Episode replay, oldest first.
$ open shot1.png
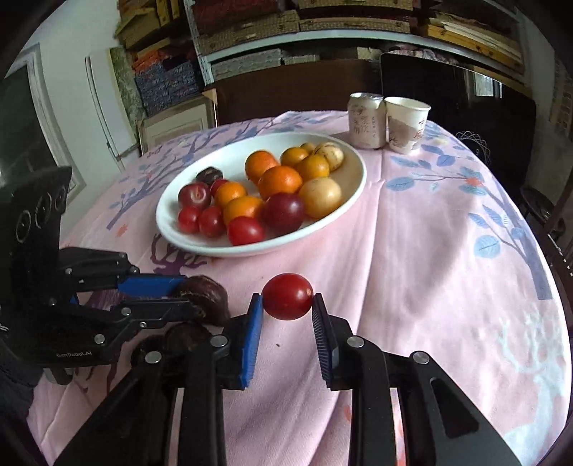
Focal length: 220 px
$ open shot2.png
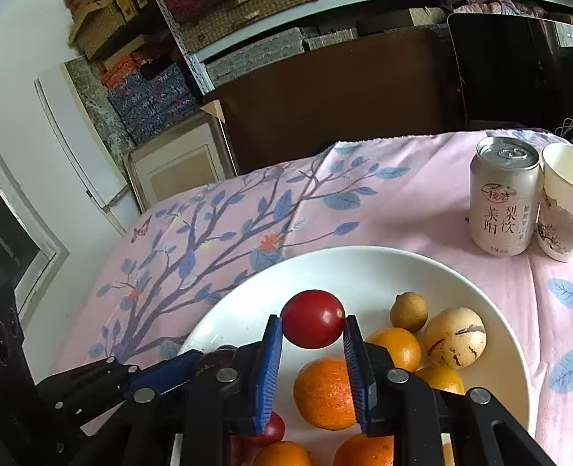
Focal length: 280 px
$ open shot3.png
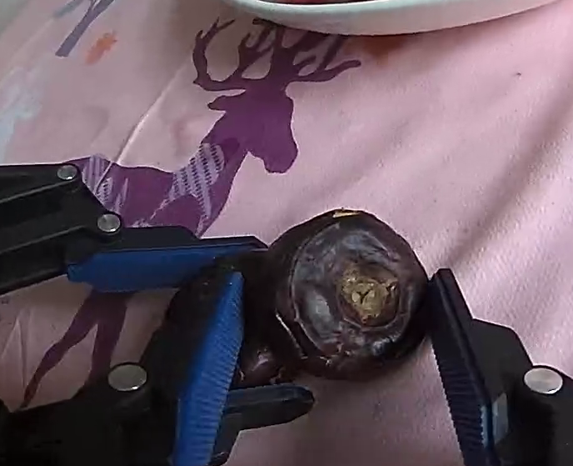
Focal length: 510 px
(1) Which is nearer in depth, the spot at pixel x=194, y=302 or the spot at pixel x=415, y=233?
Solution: the spot at pixel x=194, y=302
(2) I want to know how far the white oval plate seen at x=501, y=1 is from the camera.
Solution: roughly 13.5 cm
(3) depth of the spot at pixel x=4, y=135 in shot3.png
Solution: roughly 33.0 cm
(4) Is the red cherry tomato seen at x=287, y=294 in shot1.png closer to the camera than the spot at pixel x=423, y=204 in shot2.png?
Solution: yes
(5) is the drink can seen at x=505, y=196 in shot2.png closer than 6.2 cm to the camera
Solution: no
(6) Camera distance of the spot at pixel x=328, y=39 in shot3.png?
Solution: roughly 20.5 cm
